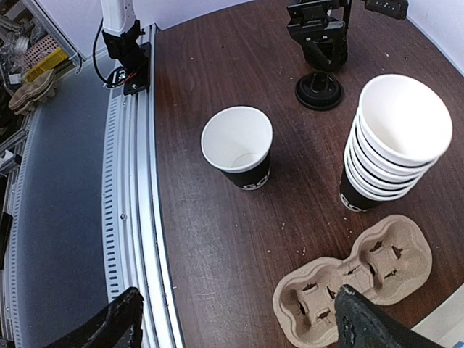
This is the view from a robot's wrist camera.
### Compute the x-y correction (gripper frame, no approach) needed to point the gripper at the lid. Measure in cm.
Right by 14.2 cm, up by 5.7 cm

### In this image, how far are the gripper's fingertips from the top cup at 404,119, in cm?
19.0 cm

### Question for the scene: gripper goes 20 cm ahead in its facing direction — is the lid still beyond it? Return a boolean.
True

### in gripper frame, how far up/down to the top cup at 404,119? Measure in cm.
Up by 5.9 cm

